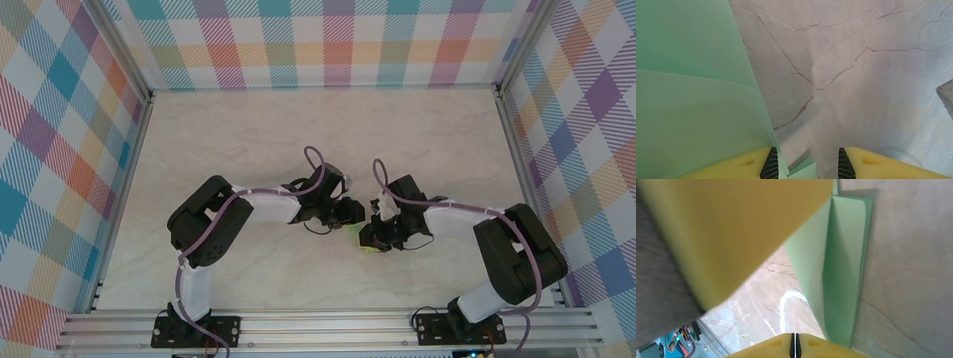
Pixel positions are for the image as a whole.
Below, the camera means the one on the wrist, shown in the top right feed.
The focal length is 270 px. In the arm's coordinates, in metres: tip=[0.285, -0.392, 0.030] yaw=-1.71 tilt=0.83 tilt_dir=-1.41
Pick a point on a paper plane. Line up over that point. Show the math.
Paper plane: at (660, 65)
Where the gripper would land: (785, 148)
Offset right in the picture ≈ -0.039 m
Offset up in the picture ≈ 0.040 m
Picture right, in the arm's axes = (cos(yaw), sin(yaw)) = (cos(-1.71), sin(-1.71)) = (-0.139, -0.990)
Picture up, in the arm's axes = (-sin(yaw), cos(yaw)) = (0.990, -0.139)
Move = offset right × picture right + offset up × picture up = -0.039 × (-0.139, -0.990) + 0.040 × (0.990, -0.139) = (0.045, 0.033) m
Goal = tip + move = (0.285, -0.392) + (0.045, 0.033) = (0.330, -0.359) m
Distance to move = √(0.045² + 0.033²) = 0.056 m
Already lined up (within 0.02 m)? 0.056 ≥ 0.02, so no
